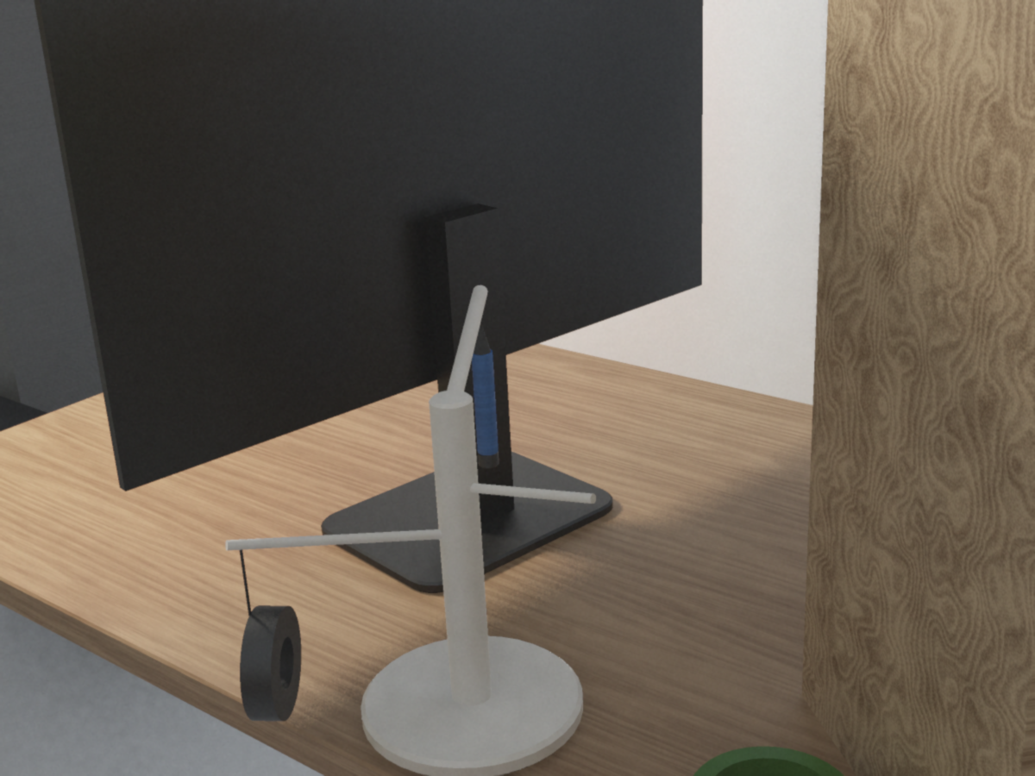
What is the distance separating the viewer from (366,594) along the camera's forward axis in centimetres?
106.6

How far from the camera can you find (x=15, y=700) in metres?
2.360

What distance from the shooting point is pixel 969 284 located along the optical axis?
625mm

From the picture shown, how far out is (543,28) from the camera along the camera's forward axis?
3.575 feet

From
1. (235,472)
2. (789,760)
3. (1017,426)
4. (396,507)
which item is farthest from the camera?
(235,472)

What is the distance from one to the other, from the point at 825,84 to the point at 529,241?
1.368ft

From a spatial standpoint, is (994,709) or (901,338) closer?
(994,709)

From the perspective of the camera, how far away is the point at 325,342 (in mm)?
1020

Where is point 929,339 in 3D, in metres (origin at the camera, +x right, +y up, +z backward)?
(0.206, 0.024, -0.670)

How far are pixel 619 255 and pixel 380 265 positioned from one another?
0.271 m

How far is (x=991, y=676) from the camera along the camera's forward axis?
64.7 centimetres

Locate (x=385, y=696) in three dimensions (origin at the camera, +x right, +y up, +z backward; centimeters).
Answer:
(-9.0, -21.0, -91.1)

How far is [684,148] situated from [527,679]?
0.551m

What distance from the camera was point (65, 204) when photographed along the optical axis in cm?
309.3

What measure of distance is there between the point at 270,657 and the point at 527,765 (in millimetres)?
181

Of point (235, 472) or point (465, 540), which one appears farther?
point (235, 472)

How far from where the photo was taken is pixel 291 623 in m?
0.842

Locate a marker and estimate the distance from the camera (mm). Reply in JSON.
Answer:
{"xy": [485, 402], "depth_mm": 976}

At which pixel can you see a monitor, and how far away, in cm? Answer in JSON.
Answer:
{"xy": [366, 216], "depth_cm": 101.7}
